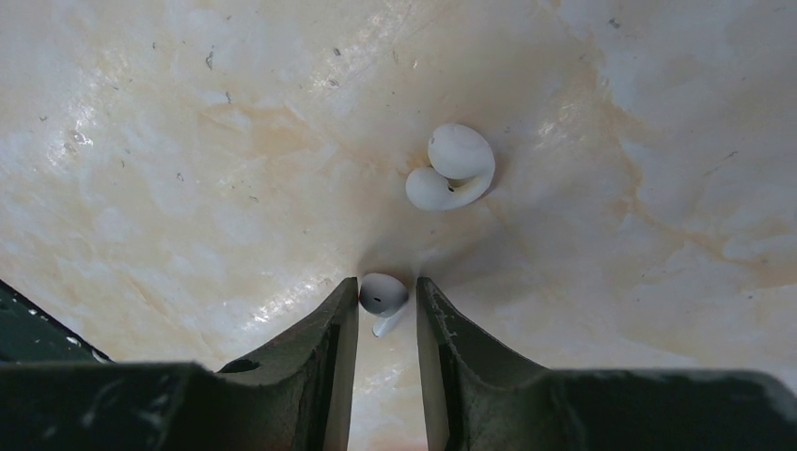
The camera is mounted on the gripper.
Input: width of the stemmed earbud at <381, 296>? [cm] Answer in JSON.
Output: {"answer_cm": 1.7}
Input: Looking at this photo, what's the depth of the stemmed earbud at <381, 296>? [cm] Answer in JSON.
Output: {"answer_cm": 14.9}
